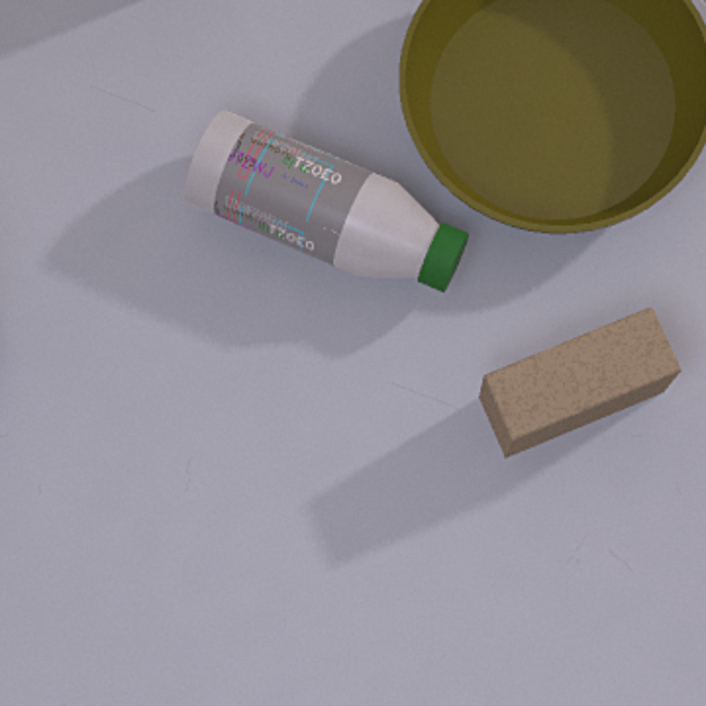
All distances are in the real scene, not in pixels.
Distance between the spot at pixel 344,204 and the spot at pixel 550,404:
13 centimeters
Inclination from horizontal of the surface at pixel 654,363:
0 degrees
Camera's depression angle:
77 degrees
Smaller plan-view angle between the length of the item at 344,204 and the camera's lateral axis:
24 degrees
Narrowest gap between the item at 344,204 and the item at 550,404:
5 centimeters
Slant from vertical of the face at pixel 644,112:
90 degrees
